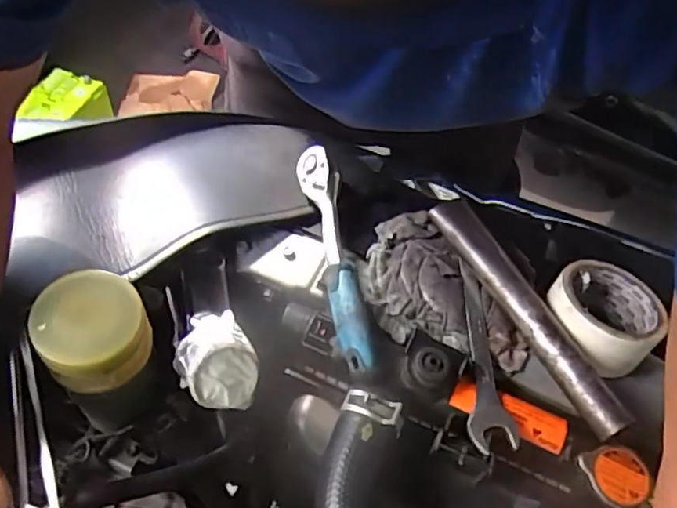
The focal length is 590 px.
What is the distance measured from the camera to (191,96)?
2.033 meters

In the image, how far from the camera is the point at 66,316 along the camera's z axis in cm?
40.8

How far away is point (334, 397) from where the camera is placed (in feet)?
1.681

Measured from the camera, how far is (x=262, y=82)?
27.12 inches

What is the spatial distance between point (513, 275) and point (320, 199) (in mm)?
188

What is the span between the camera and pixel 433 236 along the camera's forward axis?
57.4 cm

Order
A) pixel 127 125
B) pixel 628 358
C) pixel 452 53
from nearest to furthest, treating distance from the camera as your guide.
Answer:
pixel 452 53 < pixel 628 358 < pixel 127 125

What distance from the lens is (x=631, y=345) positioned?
478 mm

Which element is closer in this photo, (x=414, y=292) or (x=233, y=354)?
(x=233, y=354)

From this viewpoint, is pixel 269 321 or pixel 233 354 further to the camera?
pixel 269 321

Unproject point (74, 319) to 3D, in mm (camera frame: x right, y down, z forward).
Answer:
(-183, 45, 409)

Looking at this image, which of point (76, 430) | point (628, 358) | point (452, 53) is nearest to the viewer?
point (452, 53)

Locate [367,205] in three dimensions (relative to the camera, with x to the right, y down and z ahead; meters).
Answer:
(0.029, -0.048, 0.586)

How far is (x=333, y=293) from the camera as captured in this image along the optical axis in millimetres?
489

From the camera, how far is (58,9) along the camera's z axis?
0.331 m

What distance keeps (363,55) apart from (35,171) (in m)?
0.346

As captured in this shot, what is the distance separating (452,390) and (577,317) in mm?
118

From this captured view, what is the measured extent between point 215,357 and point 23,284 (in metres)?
0.165

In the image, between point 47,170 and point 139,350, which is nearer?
point 139,350

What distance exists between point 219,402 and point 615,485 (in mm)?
295

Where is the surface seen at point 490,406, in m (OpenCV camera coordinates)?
(0.118, 0.118, 0.460)

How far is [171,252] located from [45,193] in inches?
4.86

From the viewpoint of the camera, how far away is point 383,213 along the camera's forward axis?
1.923 ft
